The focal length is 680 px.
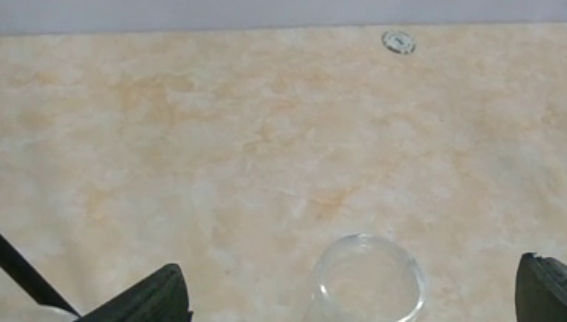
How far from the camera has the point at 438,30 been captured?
837 millimetres

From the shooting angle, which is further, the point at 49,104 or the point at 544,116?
the point at 544,116

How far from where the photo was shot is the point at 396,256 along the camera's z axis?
14.25 inches

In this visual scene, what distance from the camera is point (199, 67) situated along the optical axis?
0.711 metres

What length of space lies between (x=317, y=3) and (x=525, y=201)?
1.040 ft

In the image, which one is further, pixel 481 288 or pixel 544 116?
pixel 544 116

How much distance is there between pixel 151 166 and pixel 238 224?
0.312 feet

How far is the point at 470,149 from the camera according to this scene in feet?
2.300

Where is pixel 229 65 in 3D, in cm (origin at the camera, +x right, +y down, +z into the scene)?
(-5.4, -9.8, 72.2)

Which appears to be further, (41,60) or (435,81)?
(435,81)

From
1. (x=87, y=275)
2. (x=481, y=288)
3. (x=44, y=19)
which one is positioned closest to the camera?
(x=87, y=275)

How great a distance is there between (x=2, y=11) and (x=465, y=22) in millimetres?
530

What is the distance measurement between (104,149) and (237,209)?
12.9cm

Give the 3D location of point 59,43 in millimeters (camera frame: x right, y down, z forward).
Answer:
(-217, -114, 699)

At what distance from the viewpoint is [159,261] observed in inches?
21.57

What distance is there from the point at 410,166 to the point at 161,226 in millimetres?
250

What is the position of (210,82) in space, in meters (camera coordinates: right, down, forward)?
(-0.071, -0.078, 0.699)

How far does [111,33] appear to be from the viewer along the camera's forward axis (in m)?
0.723

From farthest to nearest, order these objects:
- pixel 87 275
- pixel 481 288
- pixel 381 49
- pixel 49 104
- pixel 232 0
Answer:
1. pixel 381 49
2. pixel 232 0
3. pixel 49 104
4. pixel 481 288
5. pixel 87 275

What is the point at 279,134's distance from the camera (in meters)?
0.664

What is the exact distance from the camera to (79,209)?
569mm

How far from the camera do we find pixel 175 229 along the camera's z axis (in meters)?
0.571

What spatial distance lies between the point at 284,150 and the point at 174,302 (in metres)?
0.518
